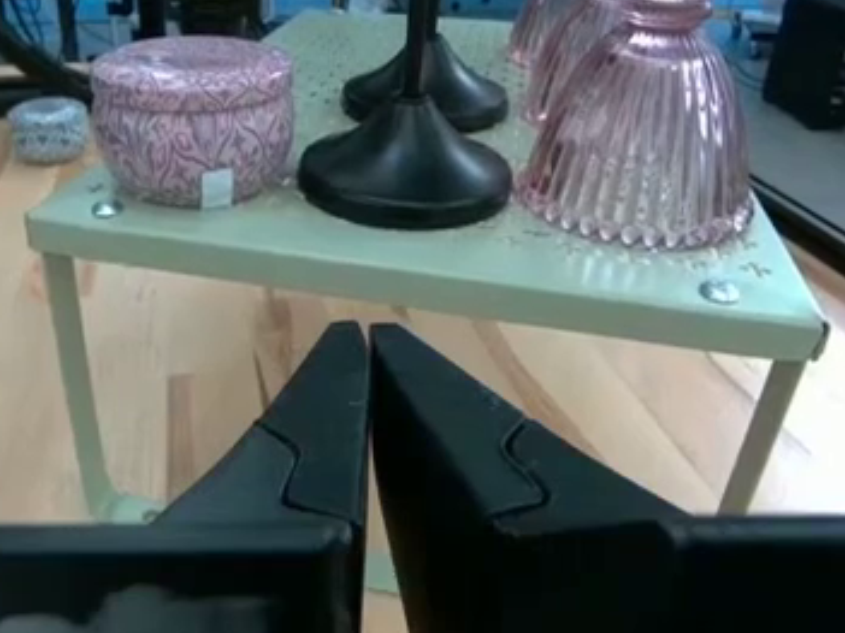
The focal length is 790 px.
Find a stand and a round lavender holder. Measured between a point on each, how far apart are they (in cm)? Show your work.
Stand: pixel (398, 174), depth: about 22.9 cm
Round lavender holder: pixel (196, 104), depth: about 21.7 cm
Difference across the image: about 6.0 cm
Depth difference = 22.9 - 21.7 = 1.2 cm
Total distance = sqrt(difference across the image^2 + depth difference^2) = sqrt(6.0^2 + 1.2^2) = 6.1 cm
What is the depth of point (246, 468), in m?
0.07
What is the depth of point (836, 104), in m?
3.06
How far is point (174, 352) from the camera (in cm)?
40.4
